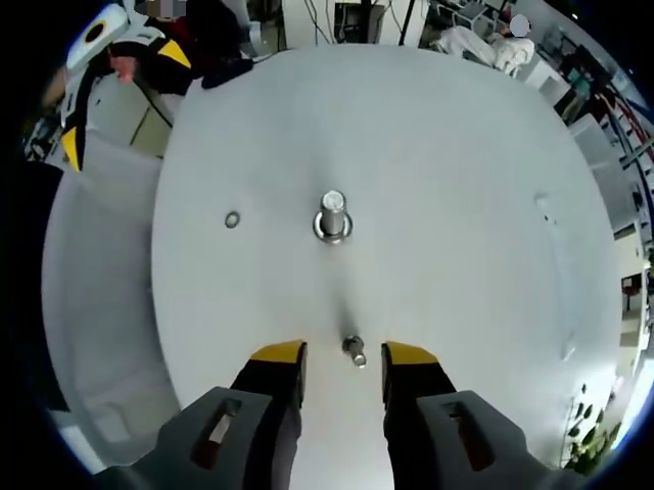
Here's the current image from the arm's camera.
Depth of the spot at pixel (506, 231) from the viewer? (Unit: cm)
The spot at pixel (506, 231) sits about 21.6cm away.
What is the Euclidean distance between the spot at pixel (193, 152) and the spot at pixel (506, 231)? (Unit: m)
Around 0.436m, point to point.
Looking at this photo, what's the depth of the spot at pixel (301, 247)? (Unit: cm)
Roughly 20.7cm from the viewpoint.
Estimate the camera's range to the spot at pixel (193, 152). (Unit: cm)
Around 23.8cm.
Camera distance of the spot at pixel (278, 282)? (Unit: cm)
The depth is 19.9cm.
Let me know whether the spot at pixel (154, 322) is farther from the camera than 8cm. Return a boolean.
True
